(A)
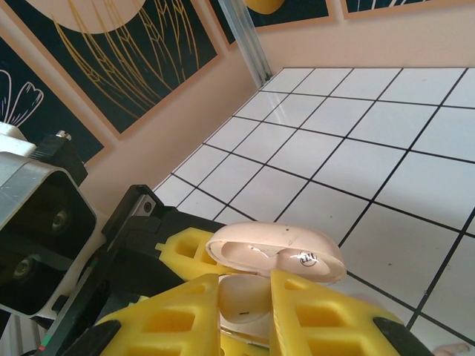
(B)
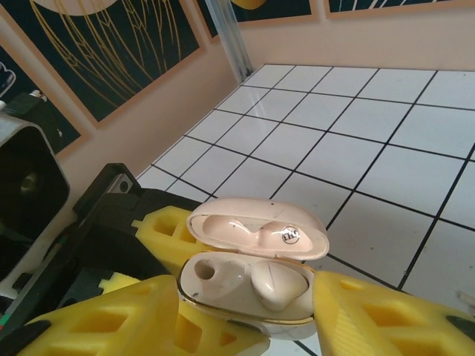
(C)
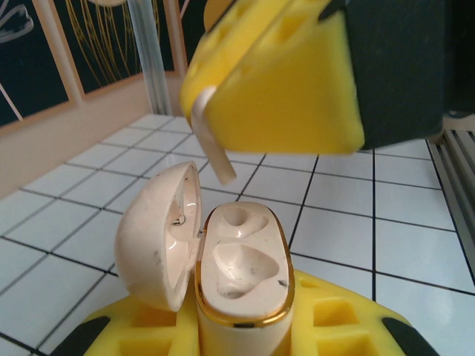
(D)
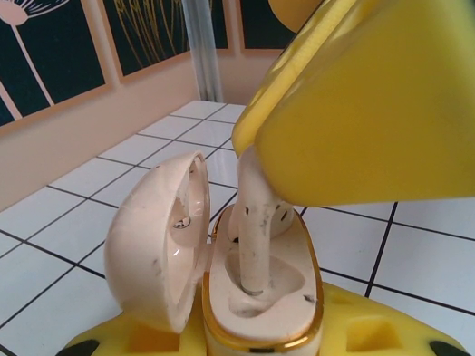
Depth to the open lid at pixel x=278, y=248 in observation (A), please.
104 millimetres
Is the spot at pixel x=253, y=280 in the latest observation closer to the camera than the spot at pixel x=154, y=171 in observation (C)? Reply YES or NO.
YES
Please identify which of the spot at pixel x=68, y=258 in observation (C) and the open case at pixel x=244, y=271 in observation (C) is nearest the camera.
the open case at pixel x=244, y=271 in observation (C)
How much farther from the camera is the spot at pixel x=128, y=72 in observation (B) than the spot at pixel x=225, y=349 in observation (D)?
562 millimetres
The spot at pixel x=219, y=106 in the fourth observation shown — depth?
799 millimetres
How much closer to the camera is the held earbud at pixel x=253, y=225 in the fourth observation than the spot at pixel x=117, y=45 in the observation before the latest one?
640 millimetres
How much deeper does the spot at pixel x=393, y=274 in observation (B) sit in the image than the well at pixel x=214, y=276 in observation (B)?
195 millimetres
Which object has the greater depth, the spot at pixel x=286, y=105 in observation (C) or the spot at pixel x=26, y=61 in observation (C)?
the spot at pixel x=26, y=61 in observation (C)
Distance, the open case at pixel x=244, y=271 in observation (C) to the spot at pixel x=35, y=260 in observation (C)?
416 millimetres
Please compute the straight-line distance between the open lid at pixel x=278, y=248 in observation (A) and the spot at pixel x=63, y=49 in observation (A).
600 millimetres
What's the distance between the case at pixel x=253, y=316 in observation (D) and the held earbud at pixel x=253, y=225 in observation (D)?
16 millimetres
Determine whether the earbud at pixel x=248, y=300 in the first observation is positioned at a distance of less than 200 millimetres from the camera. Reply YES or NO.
YES
